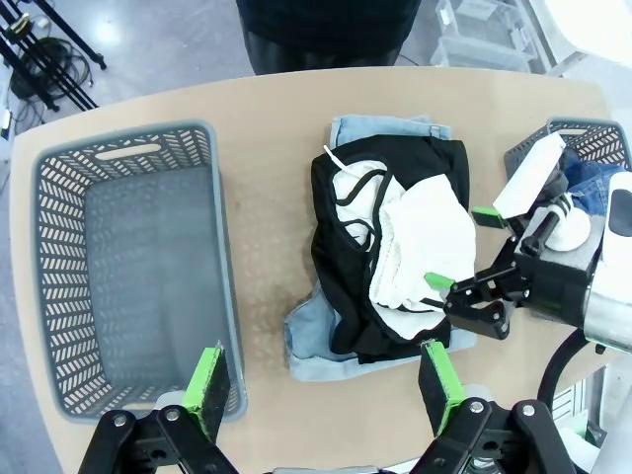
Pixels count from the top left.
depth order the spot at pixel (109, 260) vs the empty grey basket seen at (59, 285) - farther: The spot at pixel (109, 260).
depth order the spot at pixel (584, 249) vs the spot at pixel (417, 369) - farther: The spot at pixel (417, 369).
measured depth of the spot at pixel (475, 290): 29.4 centimeters.
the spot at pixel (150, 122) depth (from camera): 45.5 centimeters.
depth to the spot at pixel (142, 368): 41.5 centimeters.
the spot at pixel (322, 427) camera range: 44.1 centimeters.
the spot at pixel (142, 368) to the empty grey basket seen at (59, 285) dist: 15.5 centimeters.
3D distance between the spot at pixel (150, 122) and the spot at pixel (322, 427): 48.9 centimeters.
